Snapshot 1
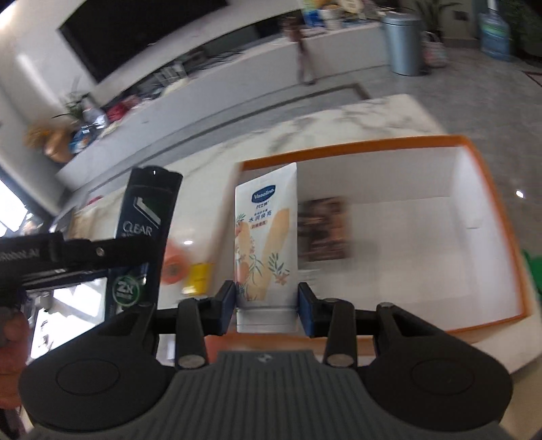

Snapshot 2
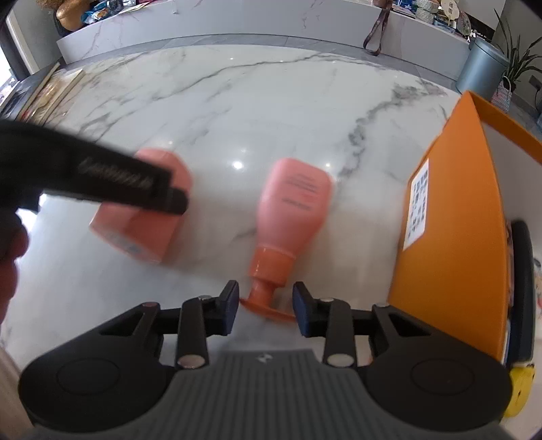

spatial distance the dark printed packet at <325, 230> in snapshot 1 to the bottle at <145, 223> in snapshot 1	235 mm.
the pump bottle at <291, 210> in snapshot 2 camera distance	136 mm.
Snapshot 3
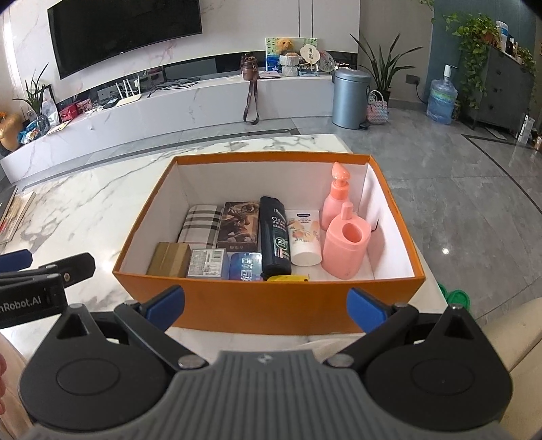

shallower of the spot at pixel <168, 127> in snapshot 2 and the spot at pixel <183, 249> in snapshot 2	The spot at pixel <183, 249> in snapshot 2.
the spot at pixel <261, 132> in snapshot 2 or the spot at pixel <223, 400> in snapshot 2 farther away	The spot at pixel <261, 132> in snapshot 2.
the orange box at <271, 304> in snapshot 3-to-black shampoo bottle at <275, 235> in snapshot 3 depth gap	126 mm.
